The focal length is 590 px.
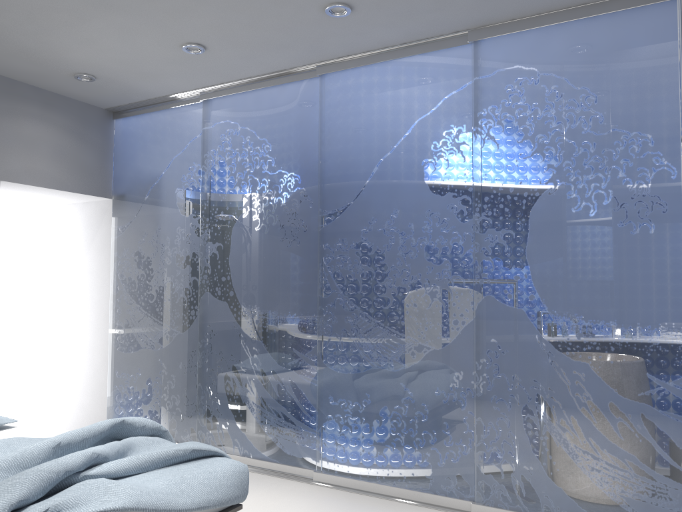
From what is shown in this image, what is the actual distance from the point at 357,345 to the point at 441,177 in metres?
1.16

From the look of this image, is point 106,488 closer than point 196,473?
Yes

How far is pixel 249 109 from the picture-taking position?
427 centimetres

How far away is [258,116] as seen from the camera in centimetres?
423

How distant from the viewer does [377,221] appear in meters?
3.68

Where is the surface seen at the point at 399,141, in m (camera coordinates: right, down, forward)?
(0.36, -0.71, 3.63)

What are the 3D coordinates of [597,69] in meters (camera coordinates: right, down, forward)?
(1.33, -0.97, 3.06)

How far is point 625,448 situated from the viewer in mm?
2905

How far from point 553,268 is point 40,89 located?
12.7 feet

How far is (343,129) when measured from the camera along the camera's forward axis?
12.6 feet

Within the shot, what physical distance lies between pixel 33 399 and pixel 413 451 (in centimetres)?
381

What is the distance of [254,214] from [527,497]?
248 cm

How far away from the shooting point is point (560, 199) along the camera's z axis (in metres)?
3.12

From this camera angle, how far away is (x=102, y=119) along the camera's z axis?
4957 mm

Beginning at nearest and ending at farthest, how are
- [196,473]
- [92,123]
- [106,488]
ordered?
[106,488] → [196,473] → [92,123]

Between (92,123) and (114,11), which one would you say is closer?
(114,11)

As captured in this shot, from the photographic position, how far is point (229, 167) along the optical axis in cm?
434

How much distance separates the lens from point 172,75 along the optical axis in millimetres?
4170

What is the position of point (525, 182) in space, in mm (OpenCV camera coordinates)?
(1002, -400, 3213)

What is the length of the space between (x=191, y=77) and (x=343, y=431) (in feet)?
8.73

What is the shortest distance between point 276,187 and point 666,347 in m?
2.56

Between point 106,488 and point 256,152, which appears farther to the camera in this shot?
point 256,152

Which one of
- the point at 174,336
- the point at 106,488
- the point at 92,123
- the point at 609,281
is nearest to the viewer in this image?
the point at 106,488
